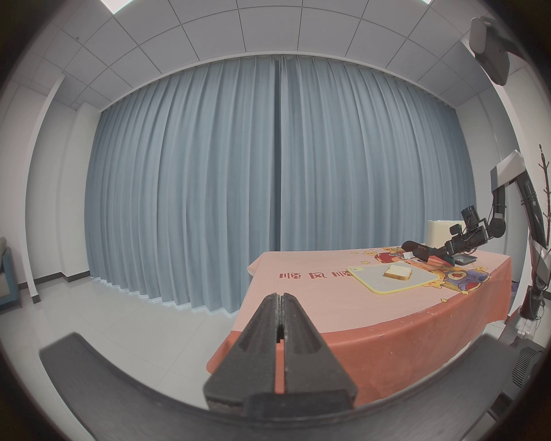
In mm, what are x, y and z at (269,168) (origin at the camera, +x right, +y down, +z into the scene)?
(-40, -419, 1195)

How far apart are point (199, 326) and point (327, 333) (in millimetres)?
1309

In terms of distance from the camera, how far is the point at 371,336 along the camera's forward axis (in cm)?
16.9

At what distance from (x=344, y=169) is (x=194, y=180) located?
136.7 cm

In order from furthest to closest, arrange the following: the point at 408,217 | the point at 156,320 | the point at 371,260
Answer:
1. the point at 408,217
2. the point at 156,320
3. the point at 371,260

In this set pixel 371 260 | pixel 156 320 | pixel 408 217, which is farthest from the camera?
pixel 408 217

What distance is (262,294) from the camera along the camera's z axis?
325 mm

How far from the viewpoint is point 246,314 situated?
253 millimetres

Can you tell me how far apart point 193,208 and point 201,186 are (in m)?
0.211

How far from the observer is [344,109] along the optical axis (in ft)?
3.955

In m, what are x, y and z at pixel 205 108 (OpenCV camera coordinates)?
(-0.706, -1.144, 1.245)

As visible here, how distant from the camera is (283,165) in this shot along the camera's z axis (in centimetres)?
119.7

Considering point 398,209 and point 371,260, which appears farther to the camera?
point 398,209

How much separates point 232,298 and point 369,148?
75.65 inches

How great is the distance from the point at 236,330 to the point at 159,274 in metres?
1.567

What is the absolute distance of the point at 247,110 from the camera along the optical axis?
121.6cm

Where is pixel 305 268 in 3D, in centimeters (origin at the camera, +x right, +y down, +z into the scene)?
(10.7, 17.1, 50.0)

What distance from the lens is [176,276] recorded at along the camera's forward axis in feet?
4.147

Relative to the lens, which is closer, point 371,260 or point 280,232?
point 371,260

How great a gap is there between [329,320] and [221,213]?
1.181 metres

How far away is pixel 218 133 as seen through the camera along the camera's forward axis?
1.243 meters

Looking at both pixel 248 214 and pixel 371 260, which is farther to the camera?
pixel 248 214

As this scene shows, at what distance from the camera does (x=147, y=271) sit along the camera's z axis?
126.0 centimetres
